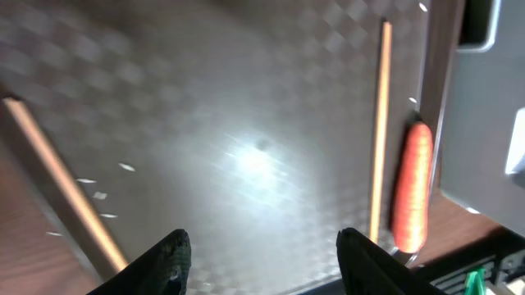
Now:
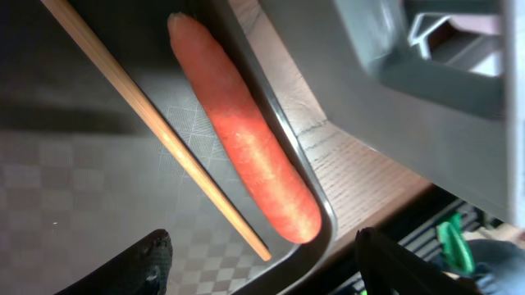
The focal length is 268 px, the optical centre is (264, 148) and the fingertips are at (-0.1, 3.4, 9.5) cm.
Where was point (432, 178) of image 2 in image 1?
[509, 225]
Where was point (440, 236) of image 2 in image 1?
[467, 281]
